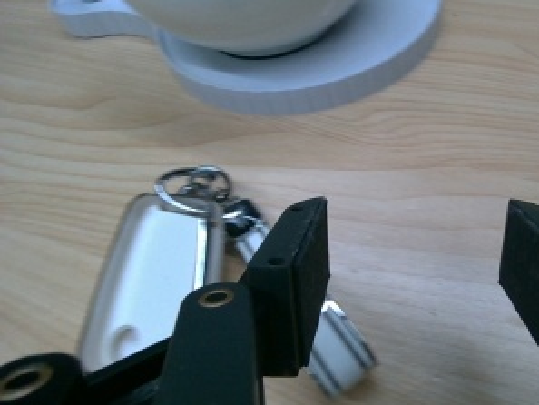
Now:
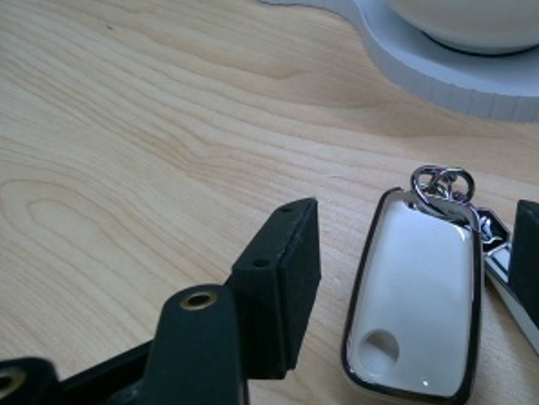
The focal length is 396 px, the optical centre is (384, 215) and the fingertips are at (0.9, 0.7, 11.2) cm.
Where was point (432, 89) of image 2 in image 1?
[216, 97]
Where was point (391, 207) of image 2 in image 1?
[142, 212]
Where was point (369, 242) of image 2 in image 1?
[114, 246]
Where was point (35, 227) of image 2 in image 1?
out of view
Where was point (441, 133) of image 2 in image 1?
[229, 136]
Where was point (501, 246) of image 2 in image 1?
[252, 229]
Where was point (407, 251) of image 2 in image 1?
[156, 248]
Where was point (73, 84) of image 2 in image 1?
out of view
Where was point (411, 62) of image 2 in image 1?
[196, 75]
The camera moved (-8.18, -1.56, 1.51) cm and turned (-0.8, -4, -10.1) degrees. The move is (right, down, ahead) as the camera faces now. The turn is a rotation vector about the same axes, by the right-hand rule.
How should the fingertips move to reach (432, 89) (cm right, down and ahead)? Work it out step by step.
Match in image 1: (216, 97)
Lens distortion: small
Without the rotation = (216, 97) rotated by (0.8, 4, 10.1) degrees = (270, 69)
Disparity in x = 270 − 432 = -162 px
Pixels from centre = 270 − 384 = -114 px
Depth = (focal length × move right − pixels from centre × move ahead) ÷ disparity = (396 × (-8.18) − (-114) × 1.51) ÷ (-162) = (-3239.28 − (-172.14)) ÷ (-162) = -3067.14 ÷ (-162) = 18.9 cm
Right of the camera = (x − centre x) × depth ÷ focal length = (432 − 384) × 18.9 ÷ 396 = 2.3 cm
Down from the camera = (y − centre y) × depth ÷ focal length = (89 − 215) × 18.9 ÷ 396 = -6.0 cm
From the fingertips = (right, down, depth) − fingertips = (2.3, -6.0, 18.9) − (0.9, 0.7, 11.2) = (1.4, -6.7, 7.7) cm
Would the fingertips close on that exact spot? no
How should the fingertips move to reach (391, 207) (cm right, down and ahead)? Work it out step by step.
Match in image 1: (142, 212)
Lens distortion: small
Without the rotation = (142, 212) rotated by (0.8, 4, 10.1) degrees = (183, 168)
Disparity in x = 183 − 391 = -208 px
Pixels from centre = 183 − 384 = -201 px
Depth = (focal length × move right − pixels from centre × move ahead) ÷ disparity = (396 × (-8.18) − (-201) × 1.51) ÷ (-208) = (-3239.28 − (-303.51)) ÷ (-208) = -2935.77 ÷ (-208) = 14.1 cm
Right of the camera = (x − centre x) × depth ÷ focal length = (391 − 384) × 14.1 ÷ 396 = 0.2 cm
Down from the camera = (y − centre y) × depth ÷ focal length = (207 − 215) × 14.1 ÷ 396 = -0.3 cm
From the fingertips = (right, down, depth) − fingertips = (0.2, -0.3, 14.1) − (0.9, 0.7, 11.2) = (-0.7, -1.0, 2.9) cm
Would the fingertips close on that exact spot? no
